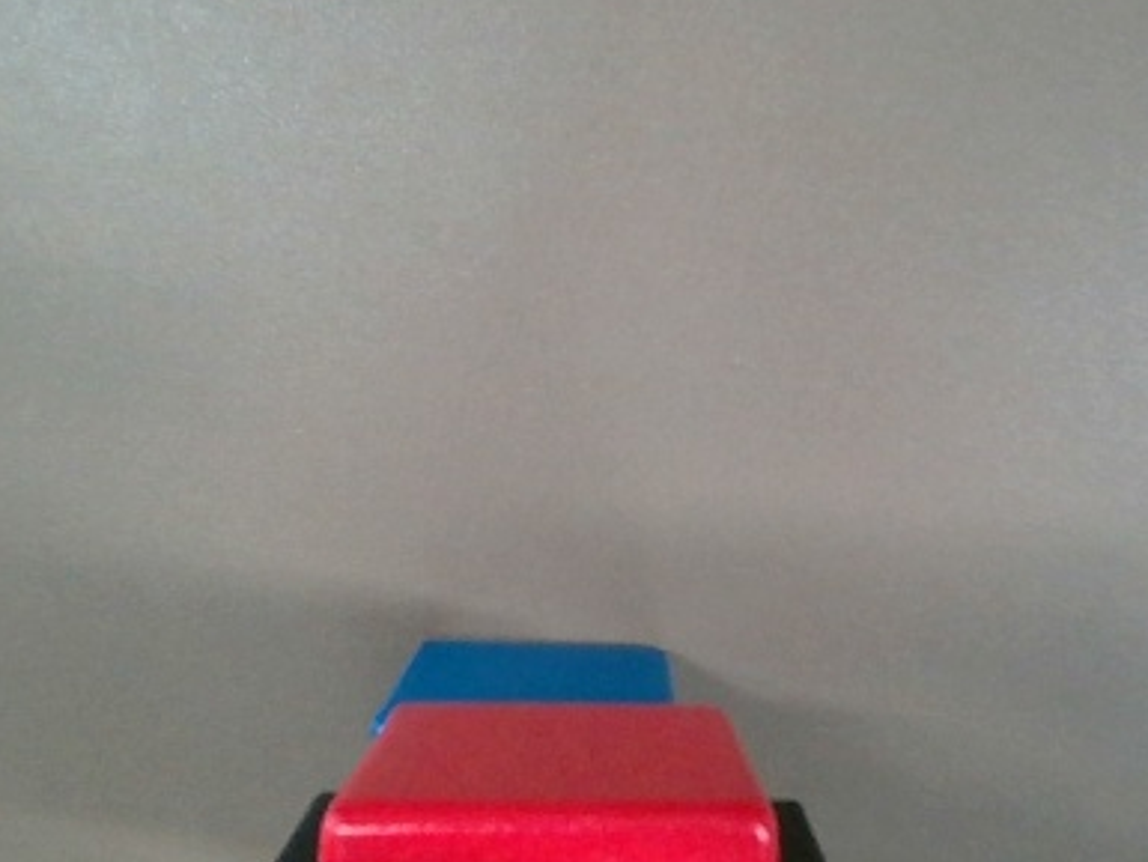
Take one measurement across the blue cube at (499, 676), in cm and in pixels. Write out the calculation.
Real size ≈ 5.2 cm
Endpoints: (396, 688), (668, 658)
Size in the image = √((668 - 396)² + (688 - 658)²) = 274 px
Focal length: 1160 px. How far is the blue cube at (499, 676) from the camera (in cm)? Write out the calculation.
Distance = focal length × real size / size in the image = 1160 × 5.2 / 274 = 22.0 cm
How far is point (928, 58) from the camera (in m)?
0.221
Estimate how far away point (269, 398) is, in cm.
22.3
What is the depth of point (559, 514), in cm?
22.7
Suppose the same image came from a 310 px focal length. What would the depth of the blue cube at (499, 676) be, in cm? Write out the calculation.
Distance = focal length × real size / size in the image = 310 × 5.2 / 274 = 5.9 cm
